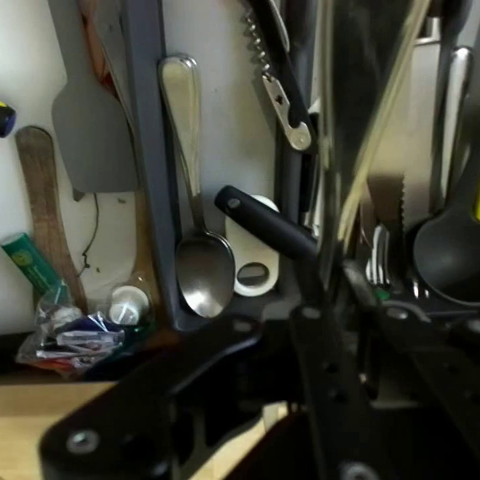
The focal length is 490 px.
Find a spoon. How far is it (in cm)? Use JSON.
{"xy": [463, 261], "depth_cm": 41.6}
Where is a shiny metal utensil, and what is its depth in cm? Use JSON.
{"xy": [203, 252], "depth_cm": 42.5}
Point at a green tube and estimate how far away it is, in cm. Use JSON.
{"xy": [19, 247], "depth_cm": 41.6}
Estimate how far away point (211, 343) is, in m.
0.112
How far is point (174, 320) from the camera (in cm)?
43.9
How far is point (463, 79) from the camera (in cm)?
37.4
